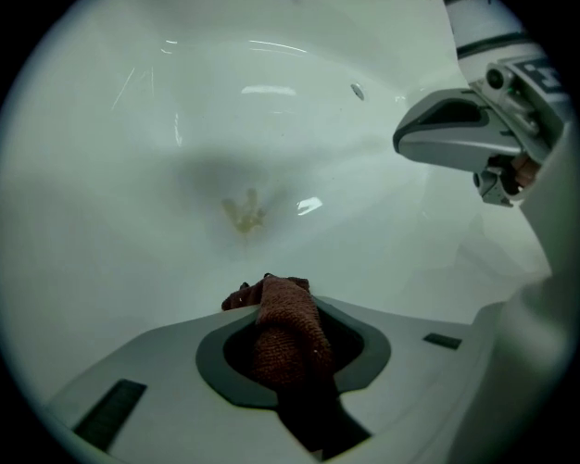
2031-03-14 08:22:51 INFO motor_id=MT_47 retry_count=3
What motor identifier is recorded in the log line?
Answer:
MT_47
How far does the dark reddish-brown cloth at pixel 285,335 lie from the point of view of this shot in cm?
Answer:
7.0
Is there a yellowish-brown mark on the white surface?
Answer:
Yes, there is.
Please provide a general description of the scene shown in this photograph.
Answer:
The view is from a wrist or gripper camera looking onto a glossy white surface that bears a yellowish-brown stain. A dark reddish-brown textured cloth is at the gripper at the bottom of the image. Part of another grey and white robotic device is visible at the upper right.
